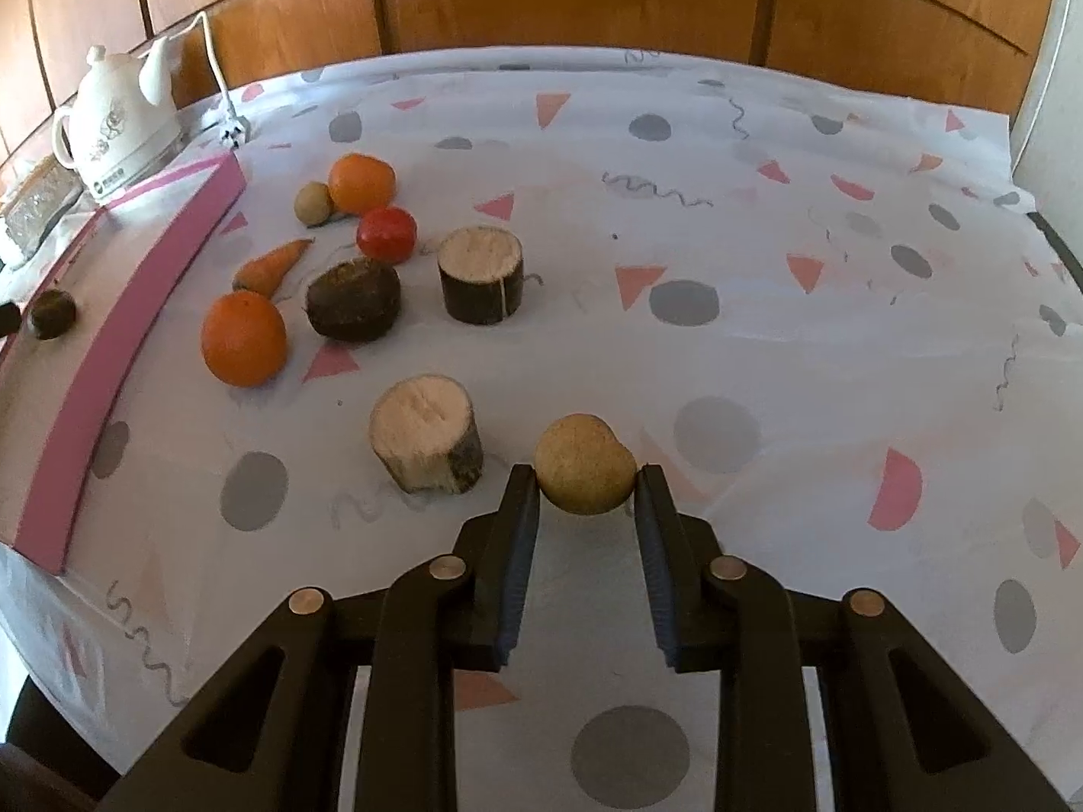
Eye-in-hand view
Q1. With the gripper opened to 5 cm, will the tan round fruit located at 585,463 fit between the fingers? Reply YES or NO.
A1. YES

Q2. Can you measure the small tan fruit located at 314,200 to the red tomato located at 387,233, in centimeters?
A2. approximately 7.3 cm

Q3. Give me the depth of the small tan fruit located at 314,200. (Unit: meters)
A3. approximately 0.225 m

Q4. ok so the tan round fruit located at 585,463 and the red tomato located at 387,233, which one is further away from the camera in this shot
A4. the red tomato

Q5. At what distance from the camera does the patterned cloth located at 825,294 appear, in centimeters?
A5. approximately 20.3 cm

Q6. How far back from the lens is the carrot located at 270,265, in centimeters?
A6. approximately 19.3 cm

